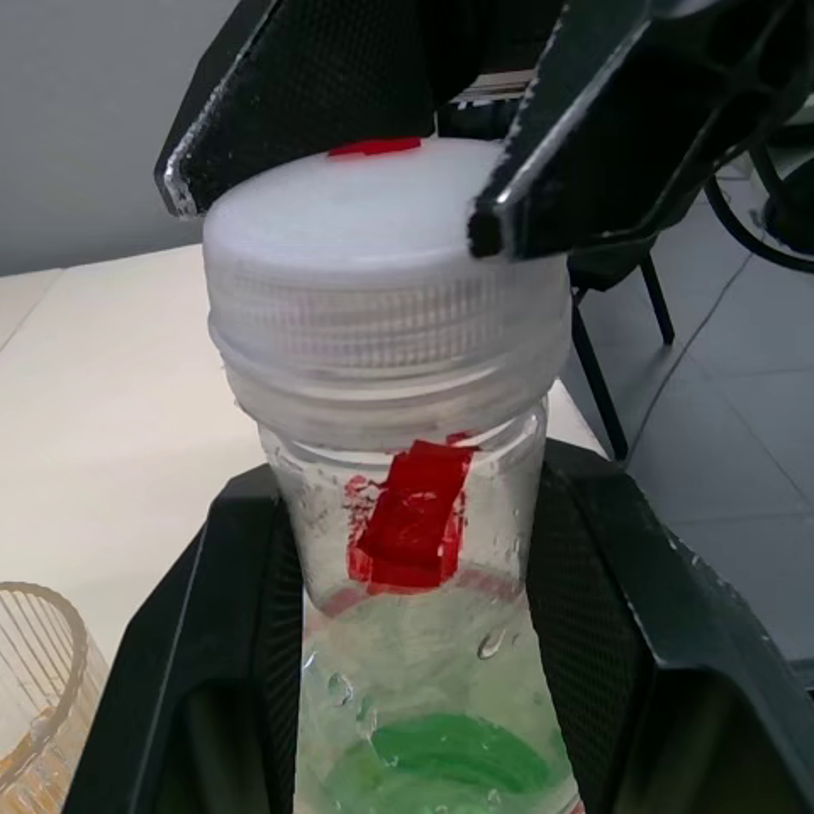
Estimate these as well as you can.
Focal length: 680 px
The z-distance from the camera to the white cap is 58 millimeters.
To grasp the white cap, the gripper must open about 35 millimeters.
